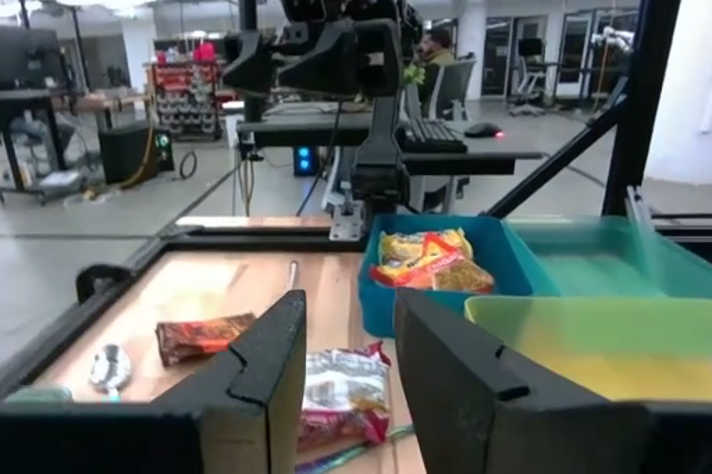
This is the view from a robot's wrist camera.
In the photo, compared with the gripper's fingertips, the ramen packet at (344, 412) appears lower.
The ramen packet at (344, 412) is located 27cm from the end effector's fingertips.
